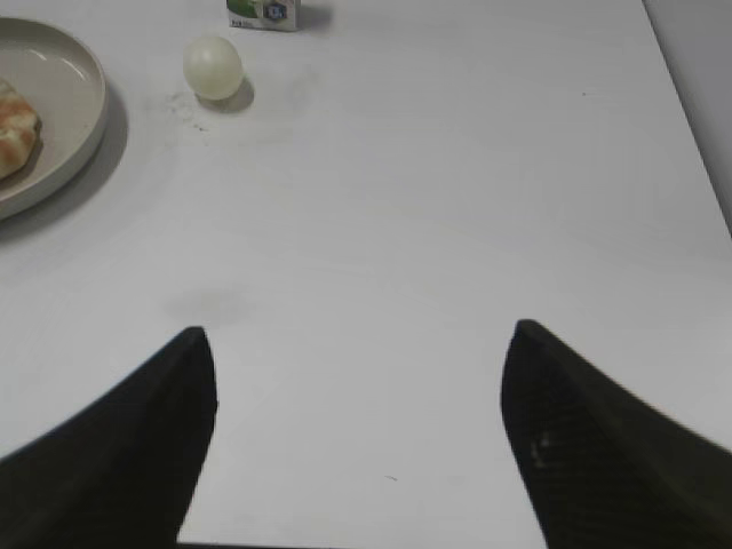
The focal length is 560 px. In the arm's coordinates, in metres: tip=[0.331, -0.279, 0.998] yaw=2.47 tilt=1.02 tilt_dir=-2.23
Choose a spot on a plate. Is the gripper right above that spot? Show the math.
Plate: pixel (69, 114)
Where the gripper would land: (369, 527)
Offset right in the image ~ -0.217 m
Offset up in the image ~ 0.281 m
Image right, in the arm's axes = (cos(yaw), sin(yaw)) = (cos(2.47), sin(2.47)) = (-0.783, 0.622)
Image up, in the arm's axes = (-sin(yaw), cos(yaw)) = (-0.622, -0.783)
Move = offset right * image right + offset up * image up = -0.217 * (-0.783, 0.622) + 0.281 * (-0.622, -0.783) = (-0.005, -0.355) m
Target = tip + move = (0.331, -0.279) + (-0.005, -0.355) = (0.326, -0.634) m
Distance to move = sqrt((-0.005)**2 + (-0.355)**2) = 0.355 m
Lined up (within 0.02 m)? 0.355 >= 0.02, so no
